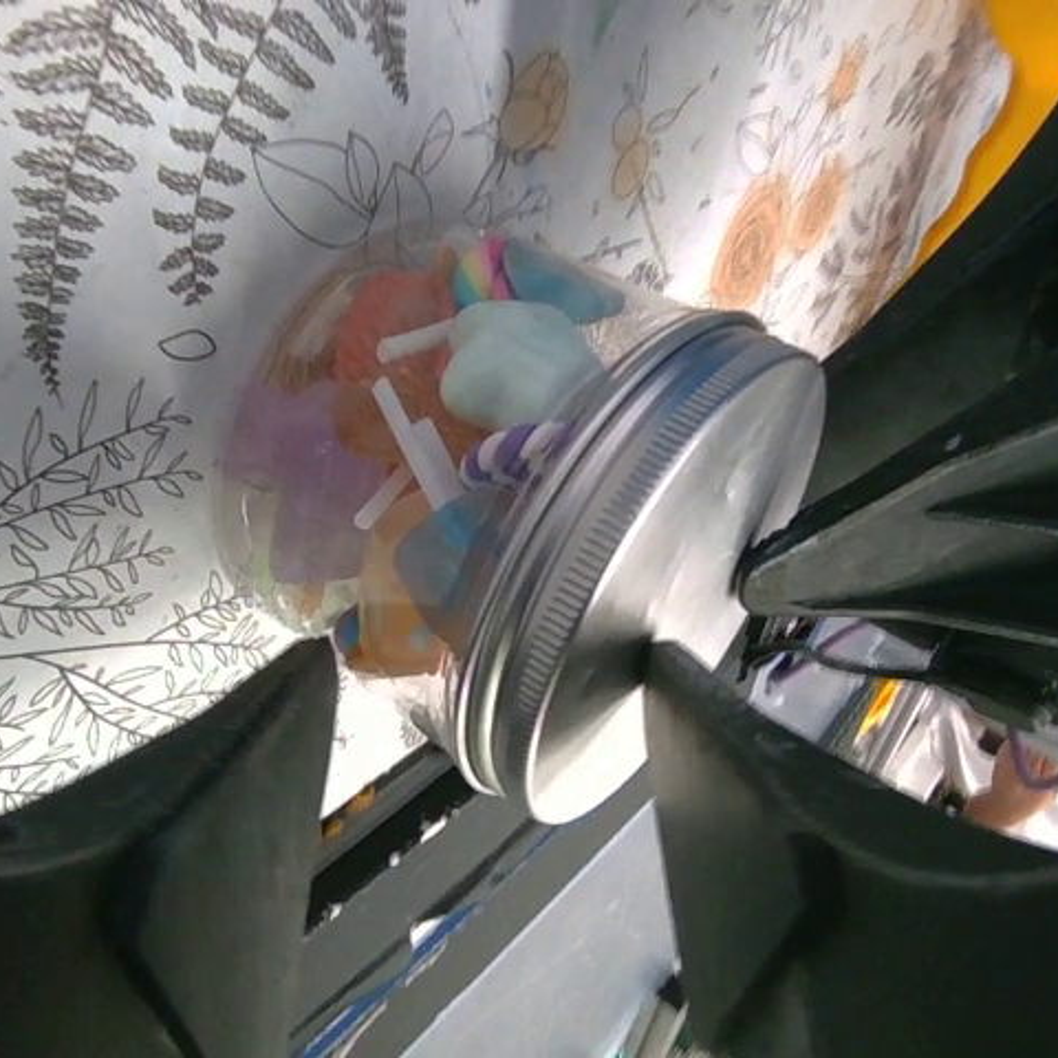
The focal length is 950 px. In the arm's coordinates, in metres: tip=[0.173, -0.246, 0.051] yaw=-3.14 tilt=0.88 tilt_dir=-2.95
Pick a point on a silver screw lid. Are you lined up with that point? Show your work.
Silver screw lid: at (668, 574)
Spot straight below the gripper: (300, 537)
Gap right in the picture ≈ 0.012 m
Gap up in the picture ≈ 0.023 m, ignoring height (the point only appears below the landing spot because of the viewpoint)
Picture right, in the arm's axes = (cos(yaw), sin(yaw)) = (cos(-3.14), sin(-3.14)) = (-1.000, -0.002)
Picture up, in the arm's axes = (-sin(yaw), cos(yaw)) = (0.002, -1.000)
Move = gap right × picture right + gap up × picture up = 0.012 × (-1.000, -0.002) + 0.023 × (0.002, -1.000) = (-0.012, -0.023) m
Target = tip + move = (0.173, -0.246) + (-0.012, -0.023) = (0.161, -0.269) m
Distance to move = √((-0.012)² + (-0.023)²) = 0.026 m
Lined up (within 0.02 m)? 0.026 ≥ 0.02, so no
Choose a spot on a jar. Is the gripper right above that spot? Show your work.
Jar: at (369, 472)
Spot straight below the gripper: (300, 537)
Gap right in the picture ≈ -0.008 m, ignoring height (the point only appears right of the landing spot because of the viewpoint)
Gap up in the picture ≈ 0.034 m
Picture right, in the arm's axes = (cos(yaw), sin(yaw)) = (cos(-3.14), sin(-3.14)) = (-1.000, -0.002)
Picture up, in the arm's axes = (-sin(yaw), cos(yaw)) = (0.002, -1.000)
Move = gap right × picture right + gap up × picture up = -0.008 × (-1.000, -0.002) + 0.034 × (0.002, -1.000) = (0.008, -0.034) m
Target = tip + move = (0.173, -0.246) + (0.008, -0.034) = (0.181, -0.280) m
Distance to move = √(0.008² + (-0.034)²) = 0.035 m
Lined up (within 0.02 m)? 0.035 ≥ 0.02, so no
